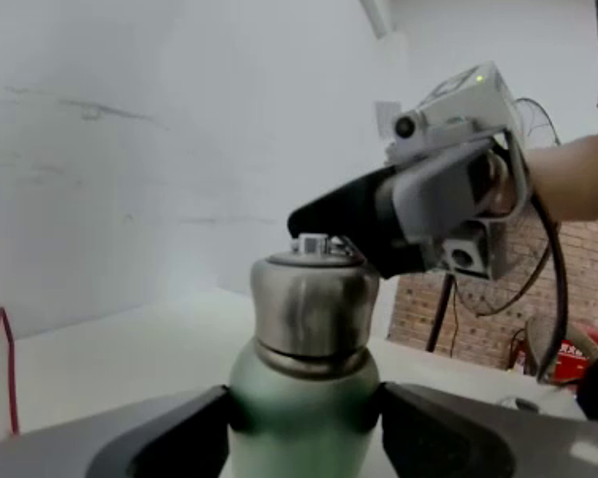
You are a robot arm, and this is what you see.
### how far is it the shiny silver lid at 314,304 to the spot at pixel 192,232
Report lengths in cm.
38.5 cm

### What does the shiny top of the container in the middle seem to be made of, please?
Metal

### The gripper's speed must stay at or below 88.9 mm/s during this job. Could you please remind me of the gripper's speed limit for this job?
The gripper's speed limit is 88.9 mm/s.

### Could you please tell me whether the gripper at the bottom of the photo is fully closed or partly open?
Partly open, around a bottle

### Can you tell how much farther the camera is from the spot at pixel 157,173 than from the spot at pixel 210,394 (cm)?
25.6 cm

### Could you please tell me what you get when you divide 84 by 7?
12

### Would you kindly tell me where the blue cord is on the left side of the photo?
The cord at the left edge is red, not blue

